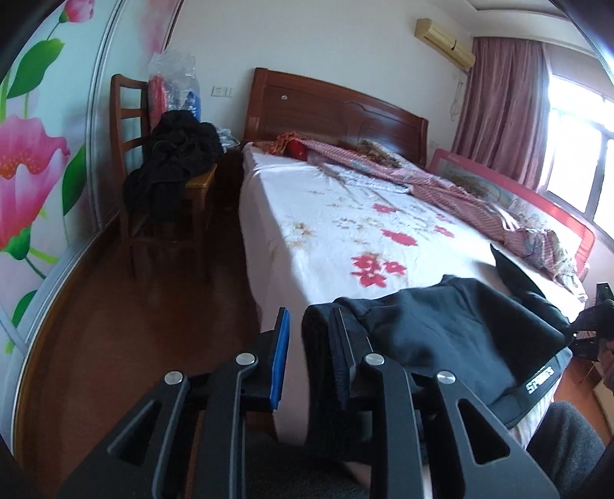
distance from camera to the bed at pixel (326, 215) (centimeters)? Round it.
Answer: 58
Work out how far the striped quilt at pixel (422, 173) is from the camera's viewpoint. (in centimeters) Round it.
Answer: 125
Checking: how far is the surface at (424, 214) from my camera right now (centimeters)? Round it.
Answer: 86
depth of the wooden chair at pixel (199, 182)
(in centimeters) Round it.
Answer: 73
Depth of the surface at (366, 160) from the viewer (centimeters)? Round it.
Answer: 131
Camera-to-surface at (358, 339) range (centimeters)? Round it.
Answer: 10
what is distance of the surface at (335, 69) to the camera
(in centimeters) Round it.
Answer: 148
